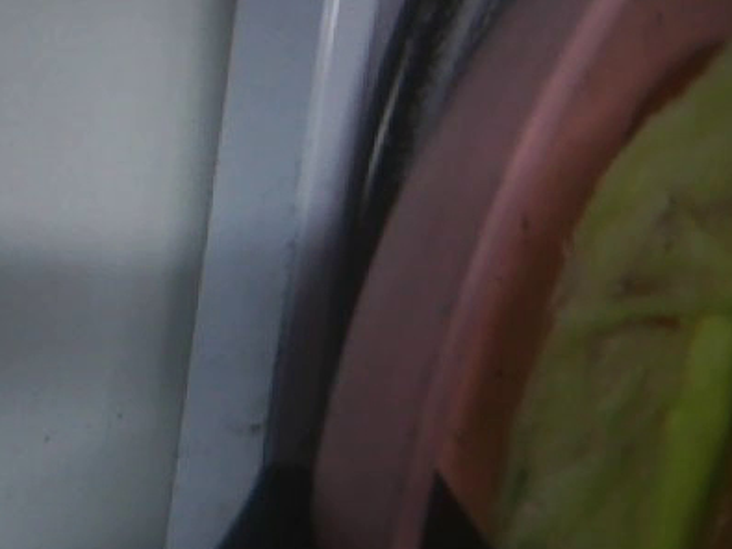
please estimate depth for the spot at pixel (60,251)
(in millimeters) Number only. 152
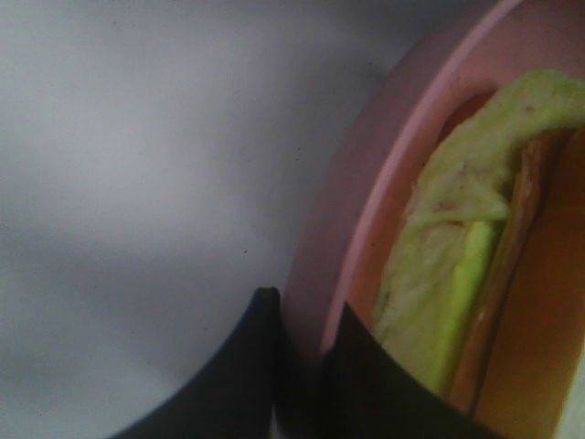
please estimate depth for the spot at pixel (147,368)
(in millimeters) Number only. 245
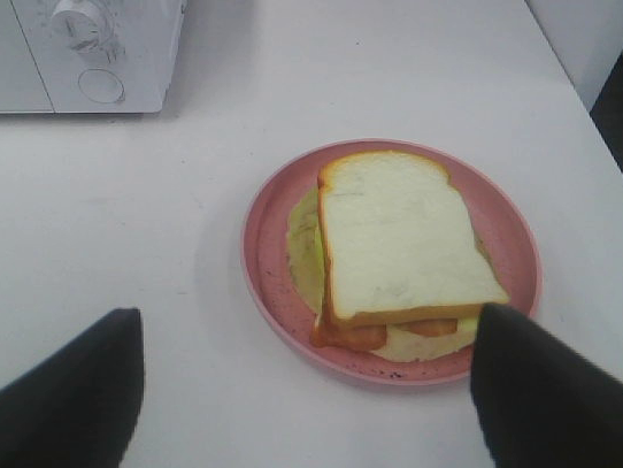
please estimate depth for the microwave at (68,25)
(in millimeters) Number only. 417
